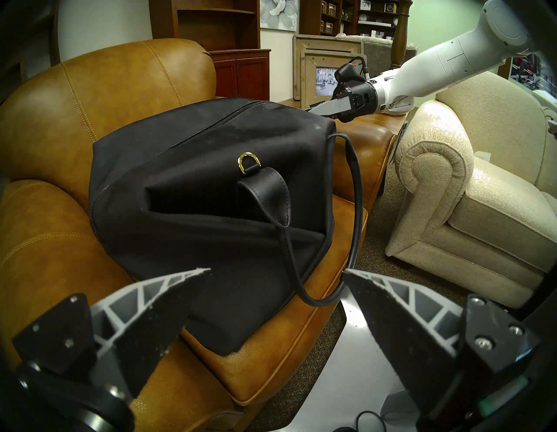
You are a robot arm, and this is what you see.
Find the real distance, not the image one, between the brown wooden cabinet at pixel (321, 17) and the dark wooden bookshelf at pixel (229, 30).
171.0 cm.
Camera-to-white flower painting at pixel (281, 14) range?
212.8 cm.
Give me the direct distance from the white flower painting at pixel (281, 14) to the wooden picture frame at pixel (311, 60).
215.3 cm.
